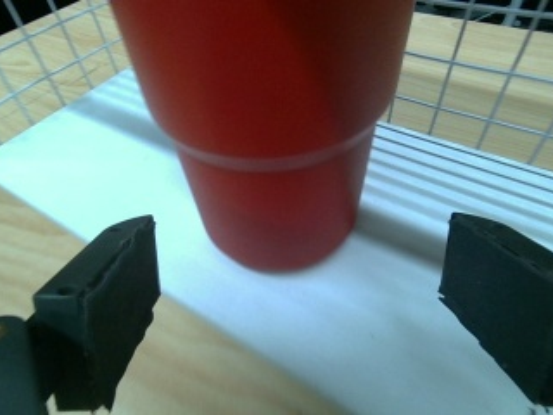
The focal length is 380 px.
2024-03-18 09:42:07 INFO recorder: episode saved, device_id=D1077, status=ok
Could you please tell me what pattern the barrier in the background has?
An open grid pattern
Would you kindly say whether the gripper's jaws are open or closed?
The gripper's jaws are open, with a wide gap between them.
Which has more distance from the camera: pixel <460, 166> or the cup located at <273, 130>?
pixel <460, 166>
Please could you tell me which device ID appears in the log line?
The device ID in the log line is D1077.
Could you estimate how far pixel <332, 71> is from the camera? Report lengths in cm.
9.6 cm
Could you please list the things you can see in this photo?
I can see a red cup, a white sheet-like surface, a wire mesh, a light wooden surface and two dark gripper fingers.
